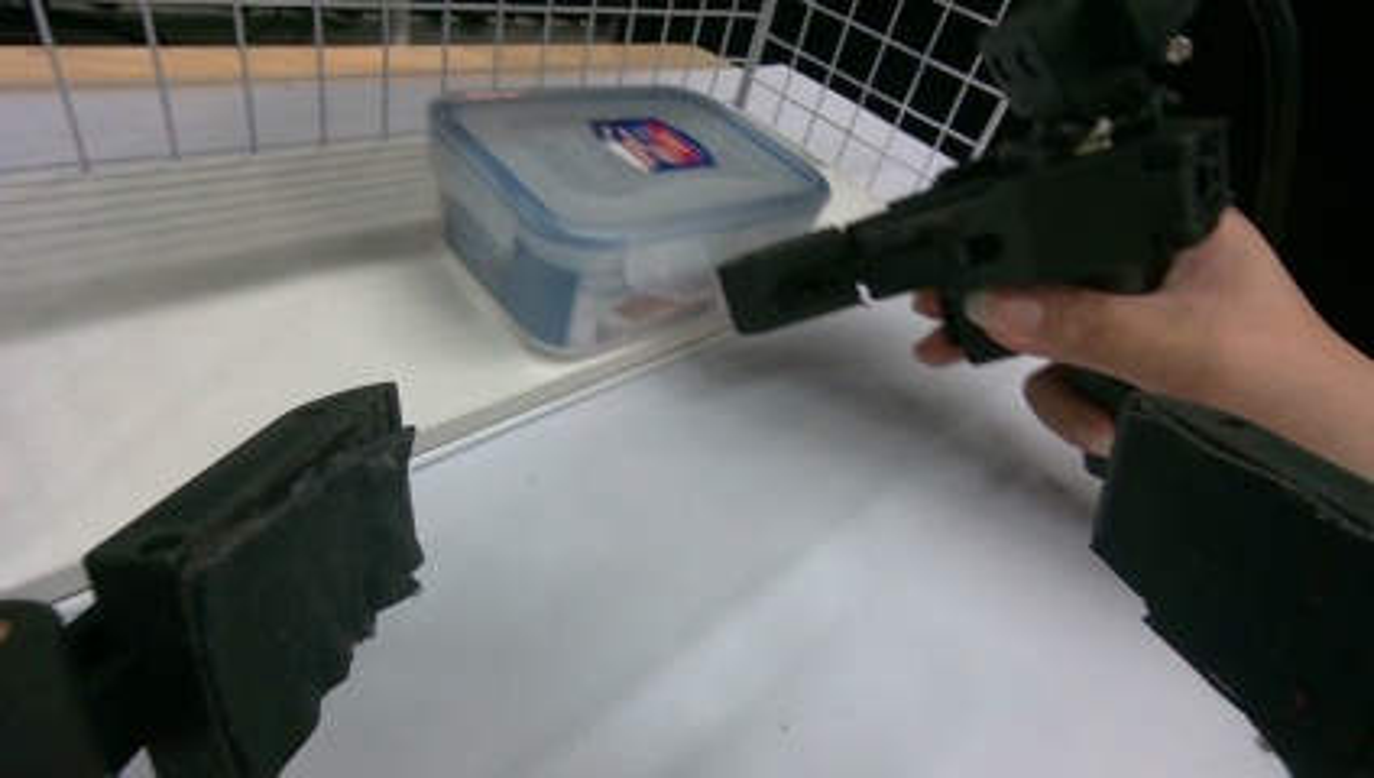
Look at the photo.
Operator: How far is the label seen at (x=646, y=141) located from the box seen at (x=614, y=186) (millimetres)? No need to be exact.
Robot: 37 mm
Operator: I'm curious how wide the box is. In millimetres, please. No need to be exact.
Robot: 126 mm
